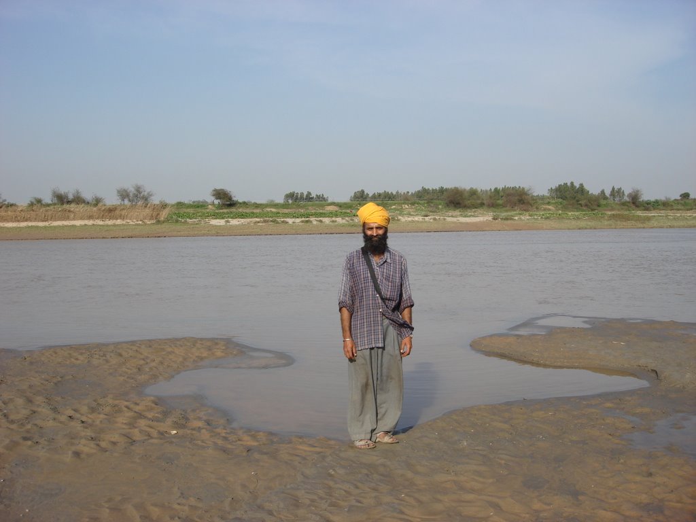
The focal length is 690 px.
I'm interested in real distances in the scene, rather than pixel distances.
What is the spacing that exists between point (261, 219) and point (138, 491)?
47741 mm

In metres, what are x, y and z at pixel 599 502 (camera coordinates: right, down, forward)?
(1.44, 1.39, 3.94)

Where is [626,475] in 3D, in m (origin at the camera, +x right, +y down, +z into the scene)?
(1.75, 1.35, 4.31)

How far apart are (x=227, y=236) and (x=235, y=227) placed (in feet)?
13.6

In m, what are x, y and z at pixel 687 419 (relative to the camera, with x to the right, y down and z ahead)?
(2.74, 1.28, 5.54)

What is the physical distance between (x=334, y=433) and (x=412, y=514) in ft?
5.62

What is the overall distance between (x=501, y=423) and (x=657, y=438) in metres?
1.14

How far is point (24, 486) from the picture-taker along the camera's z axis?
13.9 ft

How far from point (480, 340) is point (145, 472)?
5639 millimetres

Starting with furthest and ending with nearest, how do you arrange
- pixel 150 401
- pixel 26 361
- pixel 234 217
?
pixel 234 217 → pixel 26 361 → pixel 150 401

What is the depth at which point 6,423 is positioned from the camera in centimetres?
535

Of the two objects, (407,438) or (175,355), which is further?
(175,355)

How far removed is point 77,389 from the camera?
657cm

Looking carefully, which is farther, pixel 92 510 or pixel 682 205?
pixel 682 205

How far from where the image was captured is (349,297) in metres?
5.01

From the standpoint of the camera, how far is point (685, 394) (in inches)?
247

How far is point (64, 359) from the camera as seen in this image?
7863 millimetres

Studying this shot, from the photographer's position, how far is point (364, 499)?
4.03 m

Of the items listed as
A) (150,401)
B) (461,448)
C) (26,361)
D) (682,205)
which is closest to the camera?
(461,448)

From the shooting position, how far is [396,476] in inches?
173

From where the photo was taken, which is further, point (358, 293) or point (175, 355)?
point (175, 355)

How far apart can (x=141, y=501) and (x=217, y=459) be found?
749 mm

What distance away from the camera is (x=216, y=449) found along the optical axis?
4898 millimetres
